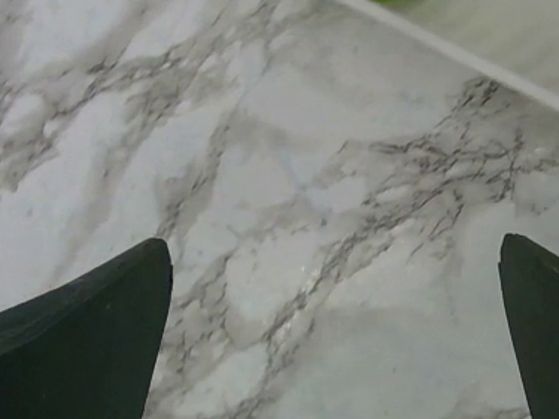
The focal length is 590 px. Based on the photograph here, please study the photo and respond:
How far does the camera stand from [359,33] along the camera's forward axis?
1.018 ft

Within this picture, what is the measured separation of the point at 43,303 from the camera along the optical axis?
108mm

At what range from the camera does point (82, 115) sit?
15.59 inches

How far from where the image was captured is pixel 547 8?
26.4cm

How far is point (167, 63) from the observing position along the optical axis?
1.202ft

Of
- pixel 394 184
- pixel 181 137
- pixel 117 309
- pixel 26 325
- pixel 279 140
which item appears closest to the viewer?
pixel 26 325

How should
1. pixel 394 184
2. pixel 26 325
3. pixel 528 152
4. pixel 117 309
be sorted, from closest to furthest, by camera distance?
pixel 26 325 < pixel 117 309 < pixel 528 152 < pixel 394 184

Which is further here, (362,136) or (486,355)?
(362,136)

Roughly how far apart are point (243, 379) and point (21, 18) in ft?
0.936

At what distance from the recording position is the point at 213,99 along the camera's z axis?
35.3cm

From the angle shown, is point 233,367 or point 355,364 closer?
point 355,364

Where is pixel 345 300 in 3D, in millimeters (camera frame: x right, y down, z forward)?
(36, 49, 321)

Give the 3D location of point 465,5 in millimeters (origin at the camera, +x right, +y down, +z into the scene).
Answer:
(94, -104, 282)

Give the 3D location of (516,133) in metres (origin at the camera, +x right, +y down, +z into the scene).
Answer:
(0.118, -0.038, 0.278)

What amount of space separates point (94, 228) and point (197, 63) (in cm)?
12.7

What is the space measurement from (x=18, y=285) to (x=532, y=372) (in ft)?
1.250

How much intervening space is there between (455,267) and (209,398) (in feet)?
0.550

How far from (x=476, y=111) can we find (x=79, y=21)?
0.870ft

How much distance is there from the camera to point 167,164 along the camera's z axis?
0.369 metres

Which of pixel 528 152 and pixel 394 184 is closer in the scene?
pixel 528 152

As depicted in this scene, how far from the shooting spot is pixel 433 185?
297mm

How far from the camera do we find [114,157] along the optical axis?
0.386 meters

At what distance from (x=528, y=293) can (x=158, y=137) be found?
0.944ft
